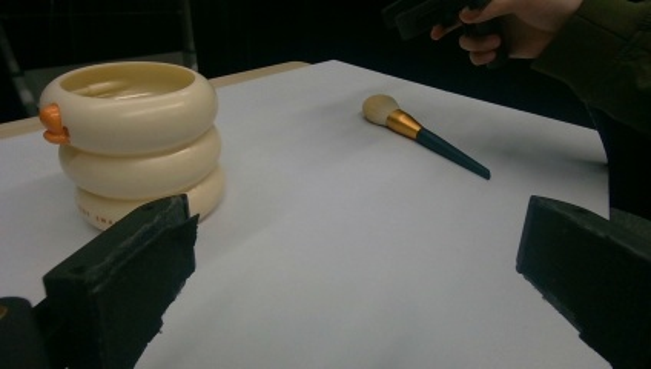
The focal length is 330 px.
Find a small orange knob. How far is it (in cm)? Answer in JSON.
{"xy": [51, 123], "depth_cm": 18.6}
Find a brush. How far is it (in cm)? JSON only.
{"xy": [426, 137], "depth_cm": 39.6}
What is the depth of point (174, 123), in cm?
19.9
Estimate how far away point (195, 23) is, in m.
1.741
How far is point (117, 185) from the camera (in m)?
0.204
